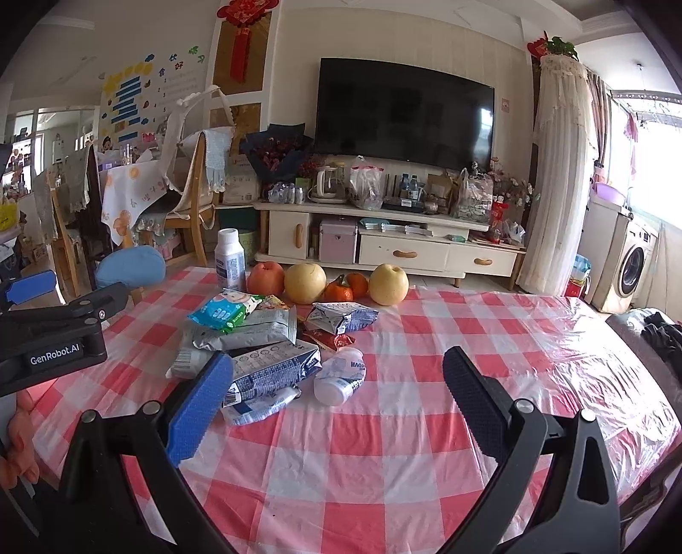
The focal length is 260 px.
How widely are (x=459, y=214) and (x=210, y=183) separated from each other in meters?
1.493

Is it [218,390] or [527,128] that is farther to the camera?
[527,128]

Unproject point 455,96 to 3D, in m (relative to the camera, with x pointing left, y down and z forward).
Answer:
(-0.796, -1.223, 1.318)

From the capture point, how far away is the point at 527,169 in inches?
58.04

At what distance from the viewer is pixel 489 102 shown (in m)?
1.294

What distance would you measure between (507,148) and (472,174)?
1.586 feet

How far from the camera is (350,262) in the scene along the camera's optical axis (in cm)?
154.5

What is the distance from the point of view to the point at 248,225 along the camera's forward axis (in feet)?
5.253

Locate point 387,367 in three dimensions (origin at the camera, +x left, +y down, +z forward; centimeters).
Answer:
(-7.2, 12.8, 35.3)

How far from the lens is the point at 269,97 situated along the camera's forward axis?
56.33 inches

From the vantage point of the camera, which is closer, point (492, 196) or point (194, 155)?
point (194, 155)

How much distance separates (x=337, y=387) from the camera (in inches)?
10.84

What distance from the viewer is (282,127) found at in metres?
1.510

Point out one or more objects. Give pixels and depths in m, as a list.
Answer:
- red wrapper (335, 340): 0.359 m

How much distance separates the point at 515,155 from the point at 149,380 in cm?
224.5

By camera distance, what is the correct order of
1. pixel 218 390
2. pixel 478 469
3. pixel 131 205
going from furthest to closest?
pixel 131 205, pixel 478 469, pixel 218 390

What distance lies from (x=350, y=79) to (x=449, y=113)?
27.08 inches

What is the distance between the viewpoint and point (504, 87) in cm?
125.0
